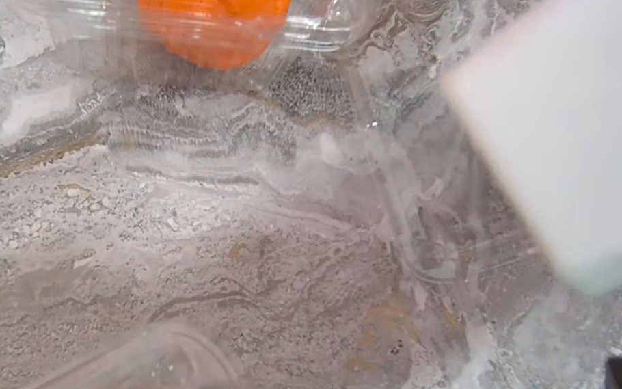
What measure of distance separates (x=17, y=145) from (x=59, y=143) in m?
0.02

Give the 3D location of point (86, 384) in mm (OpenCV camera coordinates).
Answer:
(-87, 69, 158)

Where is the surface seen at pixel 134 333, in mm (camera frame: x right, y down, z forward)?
(-71, 52, 172)

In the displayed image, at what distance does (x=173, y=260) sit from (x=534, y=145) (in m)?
0.16

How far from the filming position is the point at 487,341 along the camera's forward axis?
233mm

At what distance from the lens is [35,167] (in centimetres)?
17.8

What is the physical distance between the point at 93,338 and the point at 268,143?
11.5 cm

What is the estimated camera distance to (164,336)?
0.18 metres

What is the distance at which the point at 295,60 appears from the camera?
245mm

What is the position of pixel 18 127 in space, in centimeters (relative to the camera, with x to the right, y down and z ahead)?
(-12.6, -2.9, 18.1)

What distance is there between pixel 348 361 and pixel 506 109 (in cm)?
16.4

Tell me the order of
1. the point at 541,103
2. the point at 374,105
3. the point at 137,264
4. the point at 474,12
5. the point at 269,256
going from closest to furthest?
1. the point at 541,103
2. the point at 137,264
3. the point at 269,256
4. the point at 374,105
5. the point at 474,12

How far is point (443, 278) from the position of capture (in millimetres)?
235

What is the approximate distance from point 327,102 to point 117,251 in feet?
0.40

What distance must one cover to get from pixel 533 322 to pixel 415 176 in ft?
0.27

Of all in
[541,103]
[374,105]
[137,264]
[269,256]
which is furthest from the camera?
[374,105]

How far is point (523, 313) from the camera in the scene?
245mm

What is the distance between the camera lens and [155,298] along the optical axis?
0.591ft

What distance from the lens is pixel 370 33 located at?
26.6 cm

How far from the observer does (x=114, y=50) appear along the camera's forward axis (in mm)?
210

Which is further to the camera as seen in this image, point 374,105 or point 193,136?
point 374,105

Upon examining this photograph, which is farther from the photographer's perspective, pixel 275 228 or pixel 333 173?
pixel 333 173

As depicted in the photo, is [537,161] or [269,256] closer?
[537,161]
